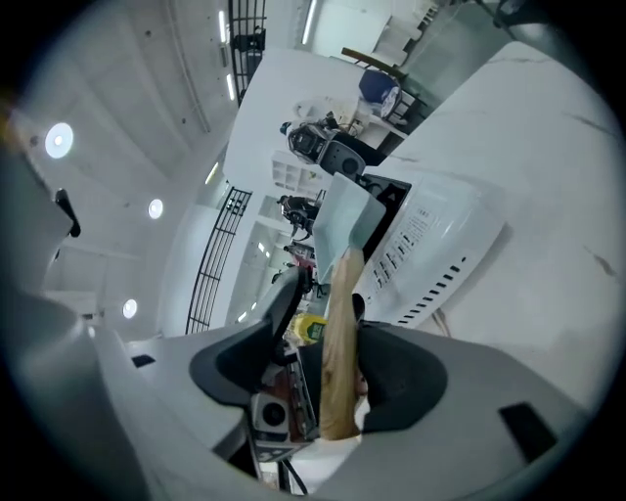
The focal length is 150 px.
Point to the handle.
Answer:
[340,323]

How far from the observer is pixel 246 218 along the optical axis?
4.242 meters

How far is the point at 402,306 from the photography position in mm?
141

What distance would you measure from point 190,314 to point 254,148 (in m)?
4.902

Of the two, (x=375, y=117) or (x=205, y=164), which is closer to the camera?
(x=375, y=117)

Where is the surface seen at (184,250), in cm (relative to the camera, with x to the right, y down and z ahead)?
(-396.9, 7.2, 368.0)

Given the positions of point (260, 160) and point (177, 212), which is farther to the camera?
point (177, 212)

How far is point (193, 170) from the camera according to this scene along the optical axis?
3.685m

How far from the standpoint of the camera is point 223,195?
4.271 metres

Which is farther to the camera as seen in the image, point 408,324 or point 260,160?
point 260,160

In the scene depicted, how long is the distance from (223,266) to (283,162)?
3308mm

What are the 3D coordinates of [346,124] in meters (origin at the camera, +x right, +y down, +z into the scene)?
(0.398, -1.497, 1.474)

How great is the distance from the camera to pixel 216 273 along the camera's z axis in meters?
3.914

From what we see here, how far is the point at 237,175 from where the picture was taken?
3.603 metres

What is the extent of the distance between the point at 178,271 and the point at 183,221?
1562mm

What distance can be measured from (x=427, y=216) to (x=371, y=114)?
199.7 cm

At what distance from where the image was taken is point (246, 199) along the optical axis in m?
4.374

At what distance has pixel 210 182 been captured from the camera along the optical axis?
13.445 ft
